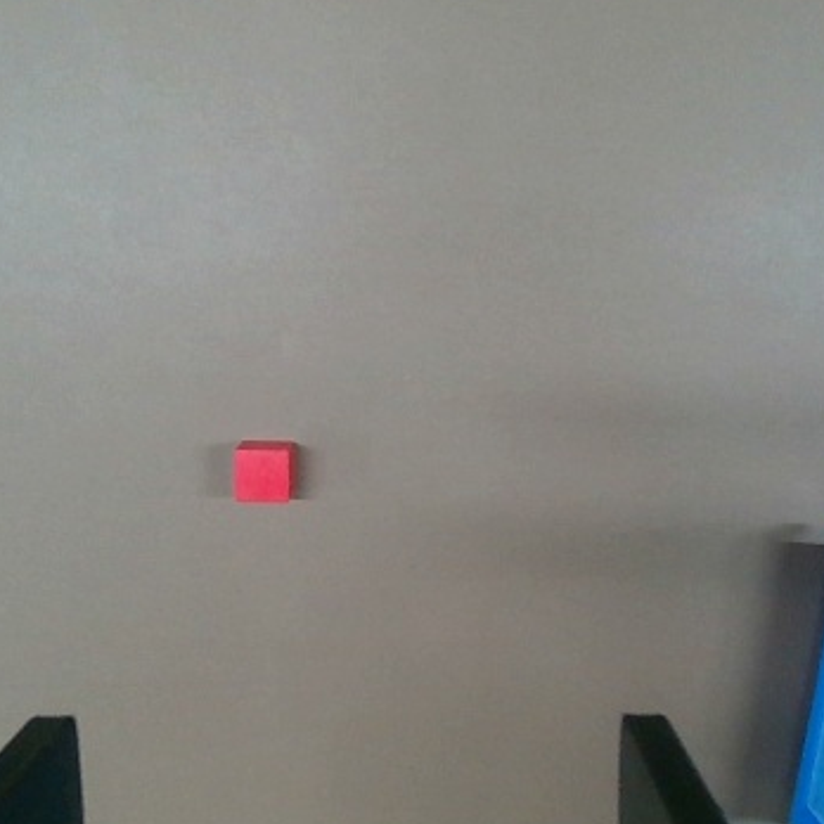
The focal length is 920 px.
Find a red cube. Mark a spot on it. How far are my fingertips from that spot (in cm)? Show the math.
Where the fingertips would meet: at (352, 776), depth: about 16.4 cm
Red cube: at (264, 465), depth: about 59.7 cm
Forward = object depth - fingertip depth = 59.7 - 16.4 = 43.3 cm
Right of the fingertips: about -8.4 cm
Down from the fingertips: about -3.9 cm
Straight-line distance = sqrt(forward^2 + right^2 + down^2) = sqrt(43.3^2 + (-8.4)^2 + (-3.9)^2) = 44.3 cm
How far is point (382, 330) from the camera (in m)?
0.616
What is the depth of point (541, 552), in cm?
63.8
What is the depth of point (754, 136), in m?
0.599
